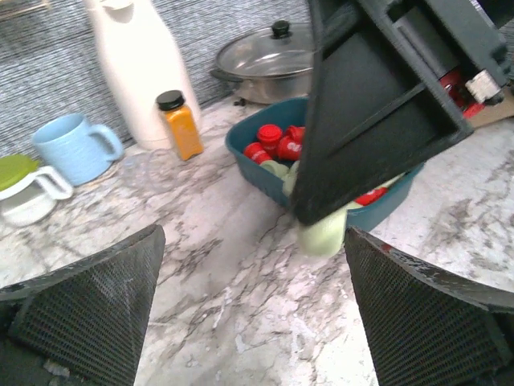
Prompt: Is the dark teal plastic basket seen at (286,112) horizontally offset to the right of the gripper?
[A] Yes
[B] No
Response: A

Prompt: hey, is the gripper to the right of the blue mug right now?
[A] No
[B] Yes
Response: B

Prompt: Will the fingertips go beyond the dark teal plastic basket seen at (286,112) if the gripper is pushed forward 9.9 in?
[A] Yes
[B] No
Response: B

Prompt: Is it true that advancing the gripper 30 in would make its fingertips undershoot the blue mug?
[A] No
[B] Yes
Response: A

